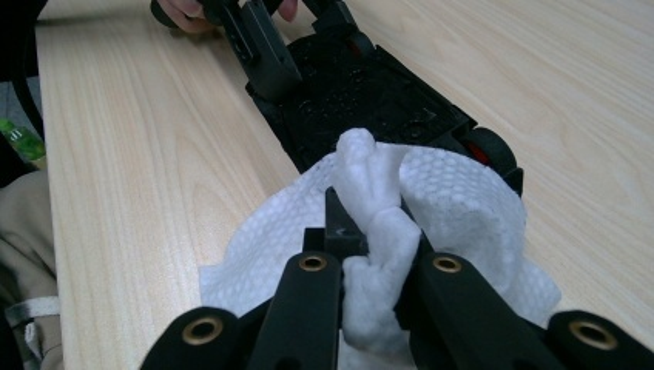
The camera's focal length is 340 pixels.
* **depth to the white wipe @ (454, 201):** 0.082 metres
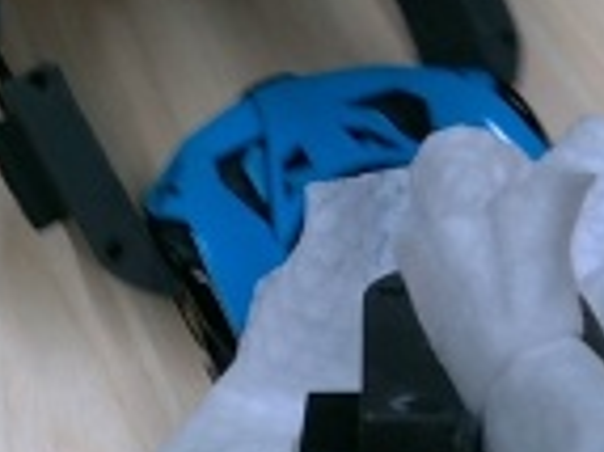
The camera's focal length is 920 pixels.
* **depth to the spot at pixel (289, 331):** 0.094 metres
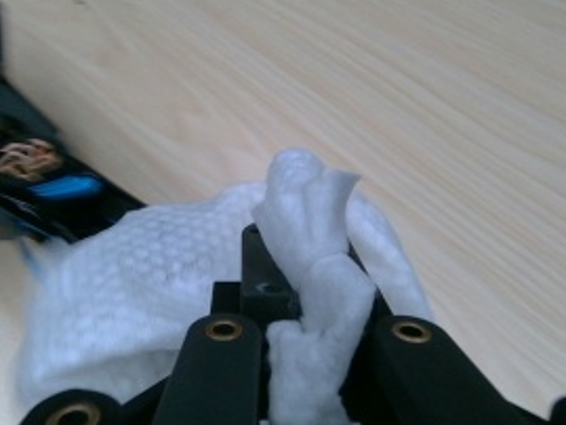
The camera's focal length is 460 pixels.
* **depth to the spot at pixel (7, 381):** 0.153 metres
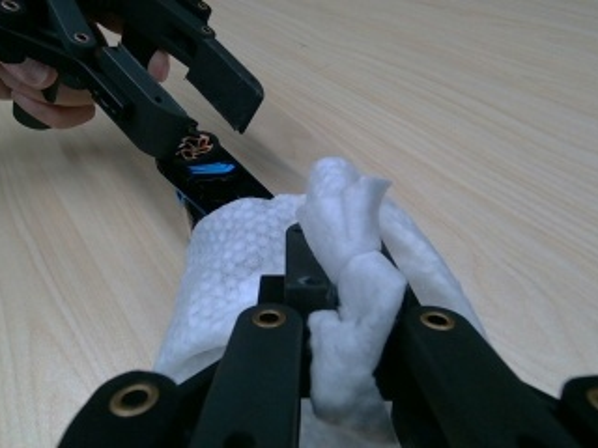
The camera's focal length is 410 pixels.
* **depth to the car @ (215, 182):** 0.154 metres
